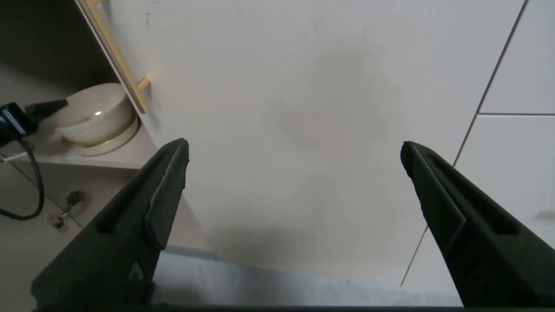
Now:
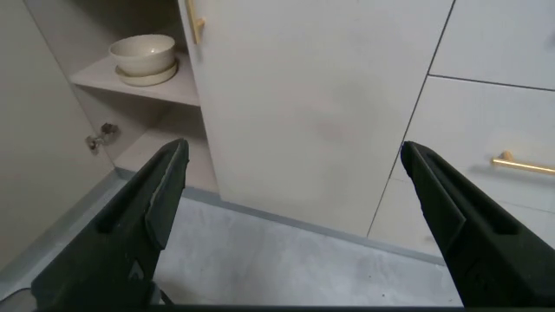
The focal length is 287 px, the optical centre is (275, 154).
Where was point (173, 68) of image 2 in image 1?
[133, 125]
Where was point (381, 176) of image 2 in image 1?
[414, 227]
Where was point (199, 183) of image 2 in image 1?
[193, 243]
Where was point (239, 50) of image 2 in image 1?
[205, 111]
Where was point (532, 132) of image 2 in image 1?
out of view
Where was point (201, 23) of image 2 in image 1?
[146, 84]
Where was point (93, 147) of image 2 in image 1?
[60, 225]
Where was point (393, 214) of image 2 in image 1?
[432, 261]
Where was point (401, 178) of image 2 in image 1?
hidden
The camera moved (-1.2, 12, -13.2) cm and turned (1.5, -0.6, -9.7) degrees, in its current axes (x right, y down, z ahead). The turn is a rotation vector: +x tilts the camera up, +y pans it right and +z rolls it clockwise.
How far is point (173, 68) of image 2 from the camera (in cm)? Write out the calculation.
Same point in image 1: (133, 125)
Lens distortion: small
Without the rotation = (133, 125) rotated by (-1.5, 0.6, 9.7) degrees = (143, 110)
Parallax in y = 110 - 68 = 42 px
Pixels from centre = 110 - 154 = -44 px
Depth = (focal length × move down - pixels from centre × move ahead) / parallax = (287 × 12 - (-44) × (-13.2)) / 42 = (3444 - 580.8) / 42 = 2863.2 / 42 = 68.2 cm
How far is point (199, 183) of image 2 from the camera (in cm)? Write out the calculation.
Same point in image 1: (193, 243)
Lens distortion: small
Without the rotation = (193, 243) rotated by (-1.5, 0.6, 9.7) degrees = (181, 236)
Parallax in y = 236 - 183 = 53 px
Pixels from centre = 236 - 154 = 82 px
Depth = (focal length × move down - pixels from centre × move ahead) / parallax = (287 × 12 - 82 × (-13.2)) / 53 = (3444 - (-1082.4)) / 53 = 4526.4 / 53 = 85.4 cm
